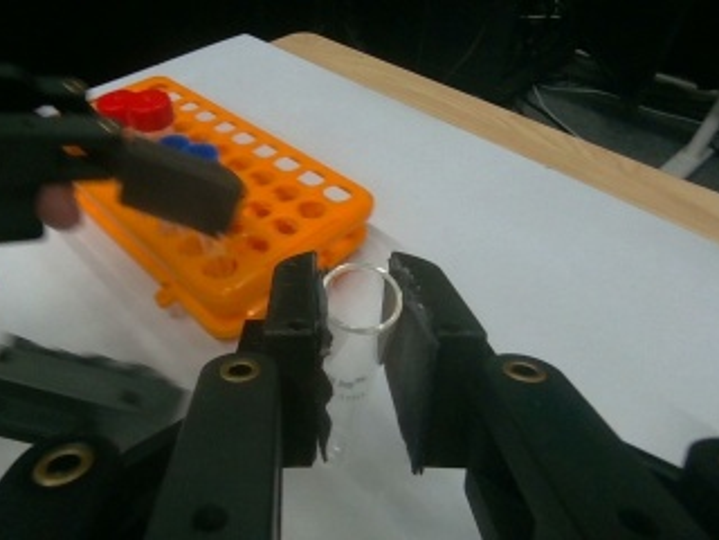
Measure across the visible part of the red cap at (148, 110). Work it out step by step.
Physical size: about 1.9 cm
Endpoints: (129, 110), (171, 110)
Size in the image = 171 - 129 = 42 px
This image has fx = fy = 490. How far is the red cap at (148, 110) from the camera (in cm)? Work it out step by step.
Distance = focal length * physical size / size in the image = 490 * 1.9 / 42 = 22.2 cm
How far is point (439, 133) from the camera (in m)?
0.432
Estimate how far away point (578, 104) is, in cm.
169.3
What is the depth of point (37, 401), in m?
0.098
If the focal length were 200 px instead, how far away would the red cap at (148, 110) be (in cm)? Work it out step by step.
Distance = focal length * physical size / size in the image = 200 * 1.9 / 42 = 9.0 cm
